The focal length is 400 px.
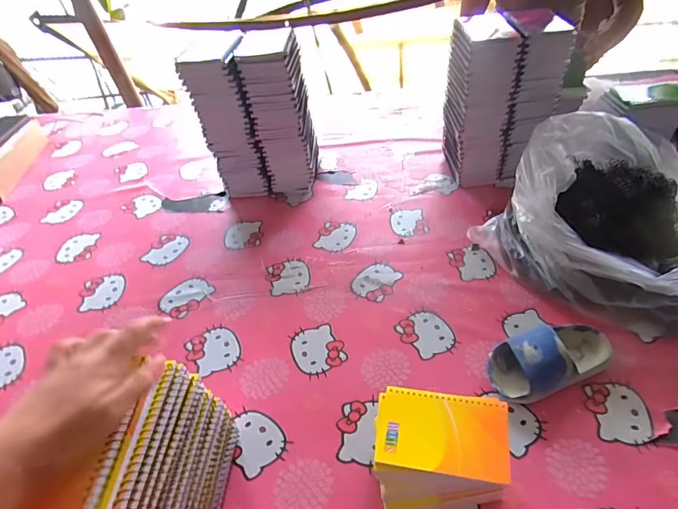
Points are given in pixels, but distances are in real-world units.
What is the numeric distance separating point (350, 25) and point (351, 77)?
20.4 cm

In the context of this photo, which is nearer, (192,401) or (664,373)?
(192,401)

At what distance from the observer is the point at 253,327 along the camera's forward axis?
646 mm

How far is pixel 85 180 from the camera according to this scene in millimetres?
1017

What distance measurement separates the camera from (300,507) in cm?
45.8

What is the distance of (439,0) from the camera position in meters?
1.517

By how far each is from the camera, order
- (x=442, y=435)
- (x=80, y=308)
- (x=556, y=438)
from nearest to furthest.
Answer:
1. (x=442, y=435)
2. (x=556, y=438)
3. (x=80, y=308)

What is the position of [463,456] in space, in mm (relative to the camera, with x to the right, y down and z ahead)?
(124, 199, 382)

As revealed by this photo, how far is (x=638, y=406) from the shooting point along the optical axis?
47.1 centimetres

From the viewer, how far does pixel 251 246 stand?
0.779 meters

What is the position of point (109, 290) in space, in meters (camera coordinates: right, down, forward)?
(-0.393, 0.062, 0.745)

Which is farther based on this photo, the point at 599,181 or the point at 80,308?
the point at 80,308

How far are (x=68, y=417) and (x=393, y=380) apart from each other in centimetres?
36.4

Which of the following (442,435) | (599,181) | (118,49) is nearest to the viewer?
(442,435)

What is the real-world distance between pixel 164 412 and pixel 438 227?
1.809 feet

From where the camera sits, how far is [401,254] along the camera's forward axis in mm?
713

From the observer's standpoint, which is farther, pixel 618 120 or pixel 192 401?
pixel 618 120

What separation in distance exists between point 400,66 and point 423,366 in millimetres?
1531

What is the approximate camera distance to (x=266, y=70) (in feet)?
2.330

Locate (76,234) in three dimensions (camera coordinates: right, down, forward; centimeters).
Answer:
(-52.1, -4.1, 87.0)

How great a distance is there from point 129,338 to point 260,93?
1.695 feet

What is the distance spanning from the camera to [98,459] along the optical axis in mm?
329

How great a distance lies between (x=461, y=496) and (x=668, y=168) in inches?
24.62
